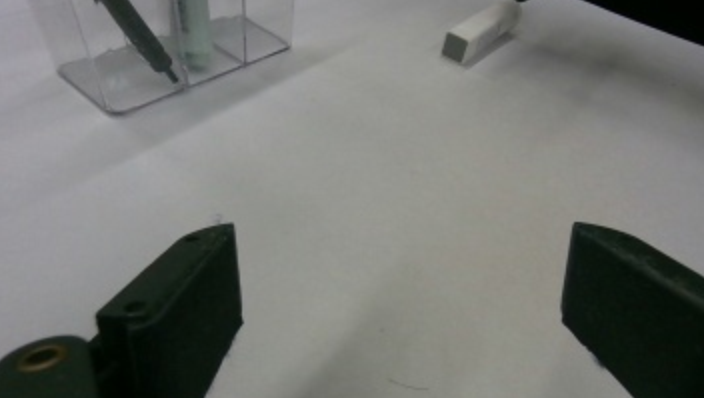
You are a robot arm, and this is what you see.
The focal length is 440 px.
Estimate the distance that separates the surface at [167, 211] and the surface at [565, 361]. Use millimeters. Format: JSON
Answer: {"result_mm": 173}
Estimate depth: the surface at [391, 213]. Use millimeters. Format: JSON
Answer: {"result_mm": 204}
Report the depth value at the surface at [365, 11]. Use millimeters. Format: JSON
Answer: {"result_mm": 356}
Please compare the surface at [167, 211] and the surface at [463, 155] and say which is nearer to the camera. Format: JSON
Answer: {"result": "surface at [167, 211]"}
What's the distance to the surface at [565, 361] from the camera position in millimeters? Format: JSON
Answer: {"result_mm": 162}
